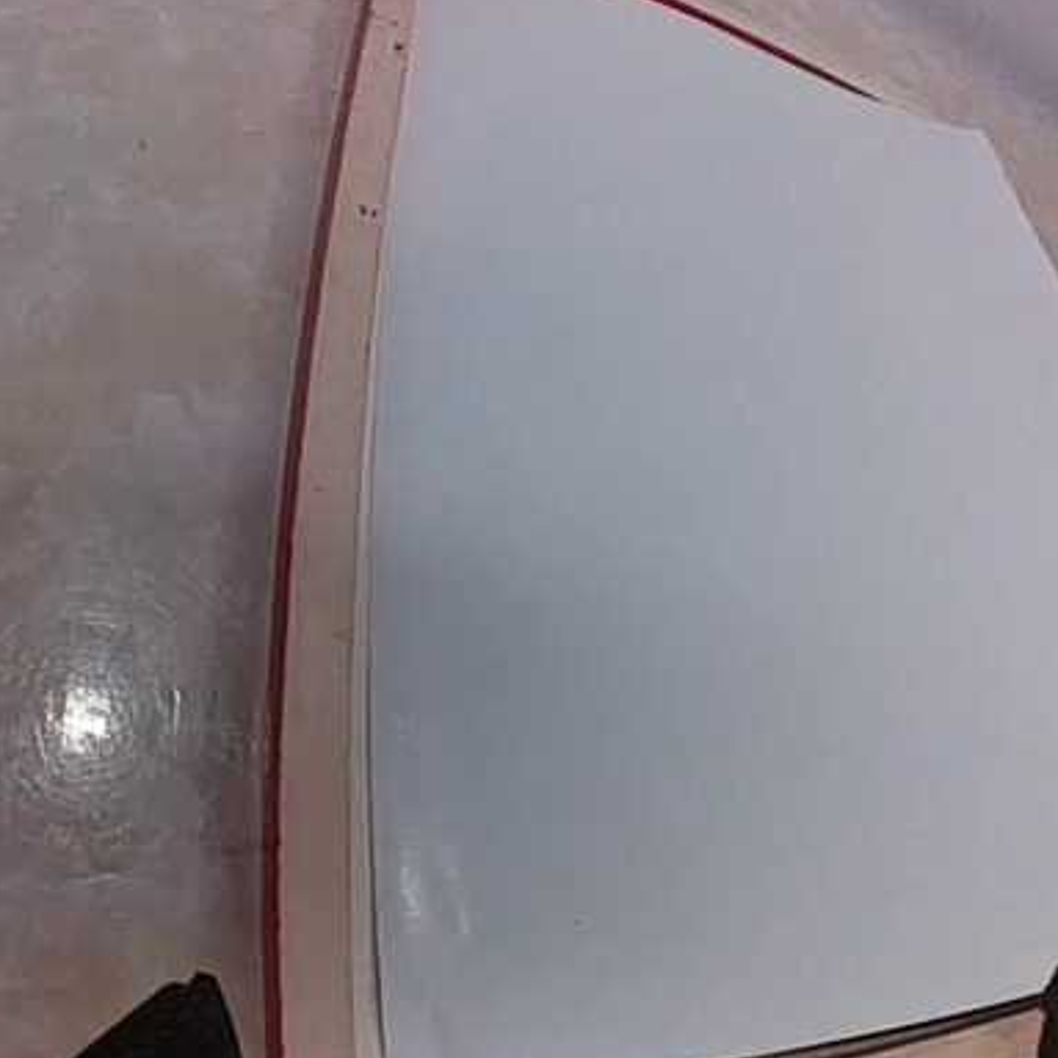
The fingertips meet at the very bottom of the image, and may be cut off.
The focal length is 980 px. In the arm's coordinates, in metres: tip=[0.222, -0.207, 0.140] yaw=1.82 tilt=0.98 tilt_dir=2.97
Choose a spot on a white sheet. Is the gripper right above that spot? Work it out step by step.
White sheet: pixel (805, 661)
Going straight down, the gripper lands at: (340, 995)
Offset right in the picture ≈ 0.124 m
Offset up in the picture ≈ 0.090 m
Picture right, in the arm's axes = (cos(yaw), sin(yaw)) = (cos(1.82), sin(1.82)) = (-0.247, 0.969)
Picture up, in the arm's axes = (-sin(yaw), cos(yaw)) = (-0.969, -0.247)
Move = offset right · picture right + offset up · picture up = 0.124 · (-0.247, 0.969) + 0.090 · (-0.969, -0.247) = (-0.118, 0.098) m
New position = tip + move = (0.222, -0.207) + (-0.118, 0.098) = (0.104, -0.109) m
Distance to move = √((-0.118)² + 0.098²) = 0.153 m
Lined up (within 0.02 m)? 0.153 ≥ 0.02, so no
